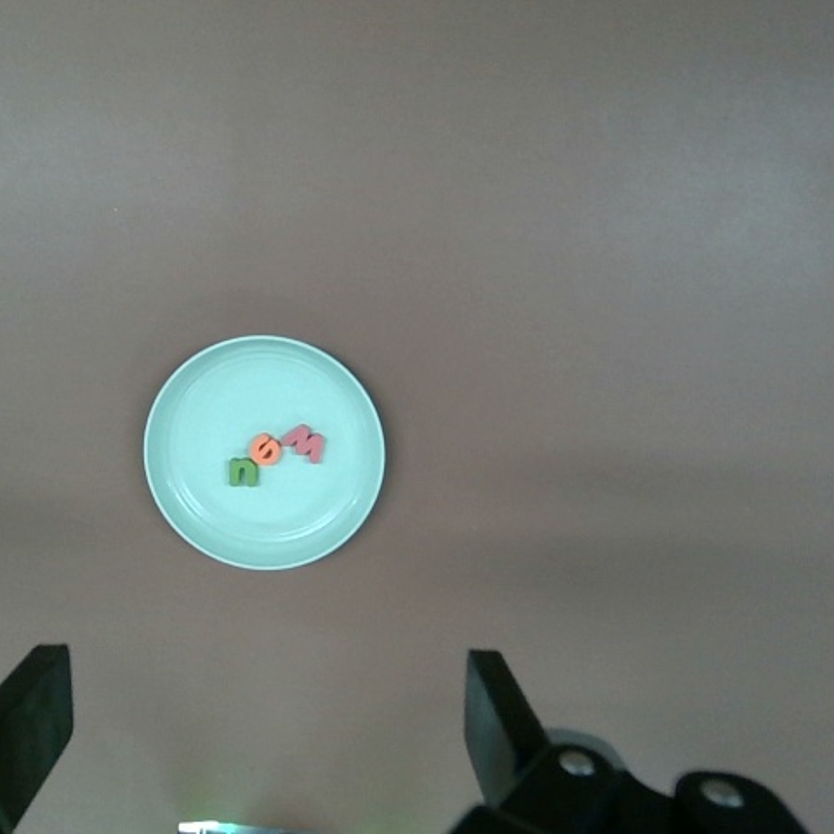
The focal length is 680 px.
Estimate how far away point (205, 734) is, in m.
0.639
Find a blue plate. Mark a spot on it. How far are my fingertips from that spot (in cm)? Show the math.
Where the fingertips would meet: pixel (274, 664), depth ≈ 16.4 cm
Blue plate: pixel (251, 386), depth ≈ 55.9 cm
Ahead = object depth - fingertip depth = 55.9 - 16.4 = 39.5 cm
Right of the fingertips ≈ -4.5 cm
Down from the fingertips ≈ -8.7 cm
Straight-line distance = sqrt(ahead^2 + right^2 + down^2) = sqrt(39.5^2 + (-4.5)^2 + (-8.7)^2) = 40.7 cm
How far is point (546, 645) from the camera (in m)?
0.605
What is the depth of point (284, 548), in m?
0.583
